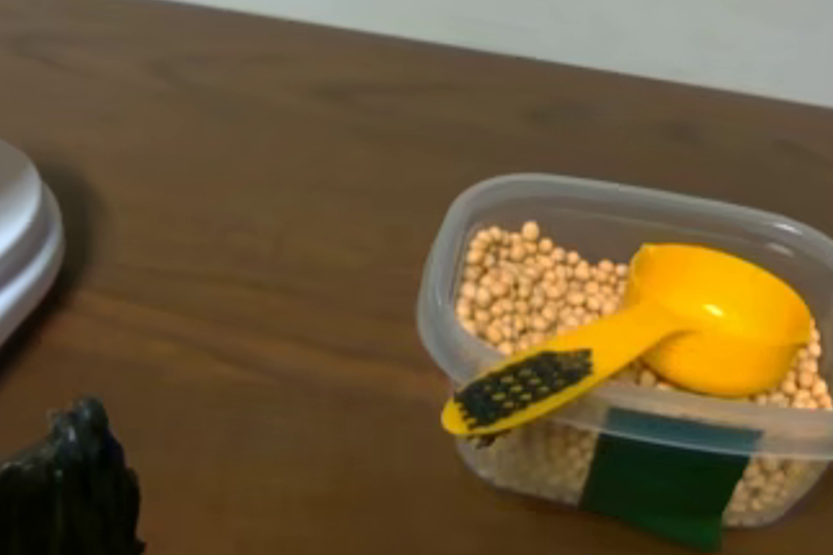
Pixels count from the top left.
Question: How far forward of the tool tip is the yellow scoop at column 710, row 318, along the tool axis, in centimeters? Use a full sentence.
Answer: The approach depth from the fingertips to the yellow scoop at column 710, row 318 is about 17.0cm.

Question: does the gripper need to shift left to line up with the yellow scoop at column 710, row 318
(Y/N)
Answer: N

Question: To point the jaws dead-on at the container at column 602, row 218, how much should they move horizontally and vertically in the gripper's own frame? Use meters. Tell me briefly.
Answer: It's 0.028m to the right and 0.079m down.

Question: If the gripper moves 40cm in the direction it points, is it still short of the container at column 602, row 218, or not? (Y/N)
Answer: N

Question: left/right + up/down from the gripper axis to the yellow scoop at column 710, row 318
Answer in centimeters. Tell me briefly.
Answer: Move 6.1cm to the right and 8.8cm down.

